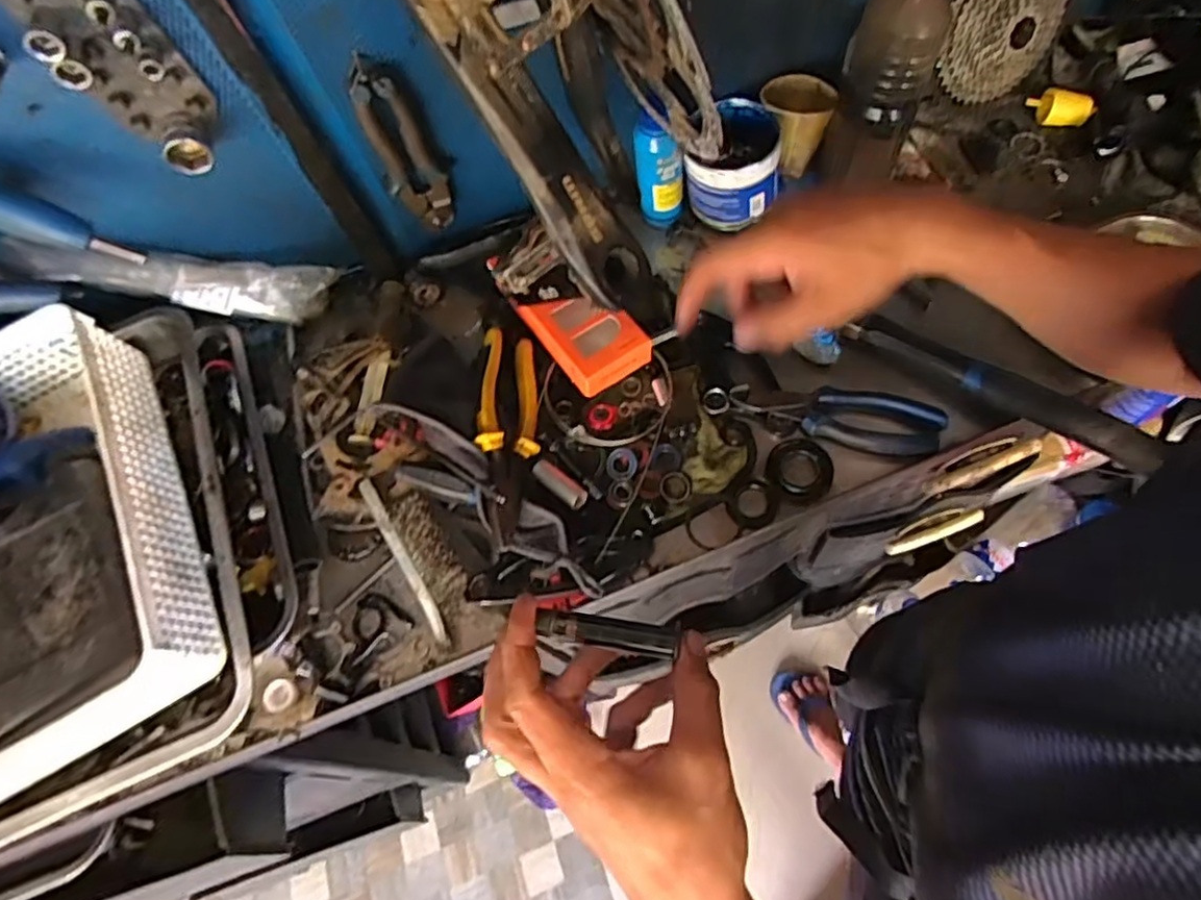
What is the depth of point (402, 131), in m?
0.631
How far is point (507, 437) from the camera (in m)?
0.626
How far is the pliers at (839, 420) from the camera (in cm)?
65.0
